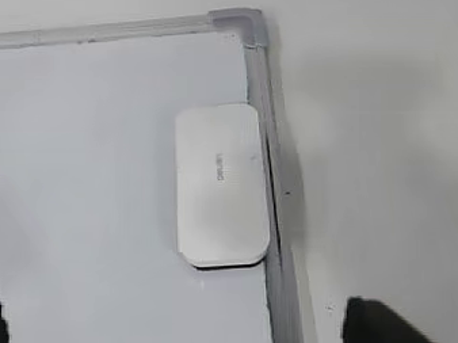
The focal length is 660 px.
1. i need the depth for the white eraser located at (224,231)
Approximately 44.0cm
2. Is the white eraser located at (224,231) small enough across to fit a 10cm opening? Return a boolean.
True
